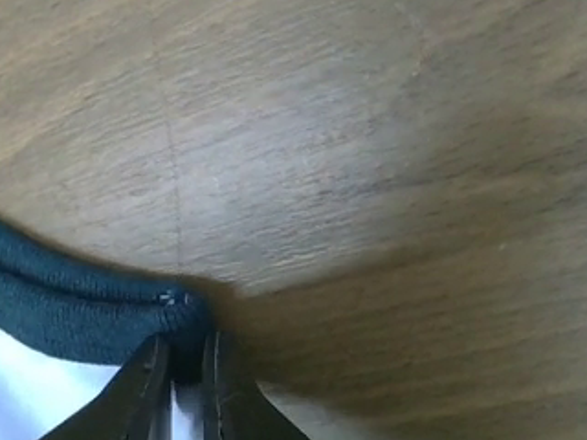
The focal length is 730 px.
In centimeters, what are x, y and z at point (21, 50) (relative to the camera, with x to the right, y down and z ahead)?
(-5.8, -3.6, 15.0)

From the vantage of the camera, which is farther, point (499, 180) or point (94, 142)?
point (94, 142)

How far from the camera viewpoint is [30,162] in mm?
155

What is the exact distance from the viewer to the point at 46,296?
0.511 ft

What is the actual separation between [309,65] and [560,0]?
0.042 meters

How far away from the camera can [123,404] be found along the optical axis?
4.13 inches

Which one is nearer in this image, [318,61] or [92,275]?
[318,61]

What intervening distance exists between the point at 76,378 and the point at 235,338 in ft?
0.141

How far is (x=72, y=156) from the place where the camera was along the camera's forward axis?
152mm

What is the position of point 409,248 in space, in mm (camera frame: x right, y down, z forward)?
(21, 5, 134)

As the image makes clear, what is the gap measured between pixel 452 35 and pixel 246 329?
0.068 m

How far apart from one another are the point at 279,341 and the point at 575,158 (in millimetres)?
64

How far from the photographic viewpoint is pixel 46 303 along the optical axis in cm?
15.6

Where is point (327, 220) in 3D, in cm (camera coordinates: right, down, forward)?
(0.6, 0.0, 13.8)

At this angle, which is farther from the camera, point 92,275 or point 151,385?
point 92,275

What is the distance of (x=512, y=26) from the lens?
0.122 metres

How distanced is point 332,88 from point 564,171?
0.135ft

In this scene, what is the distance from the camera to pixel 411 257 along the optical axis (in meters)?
0.135

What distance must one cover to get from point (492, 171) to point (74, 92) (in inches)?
3.30

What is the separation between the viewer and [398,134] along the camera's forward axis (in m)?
0.131

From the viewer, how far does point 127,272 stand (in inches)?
6.05
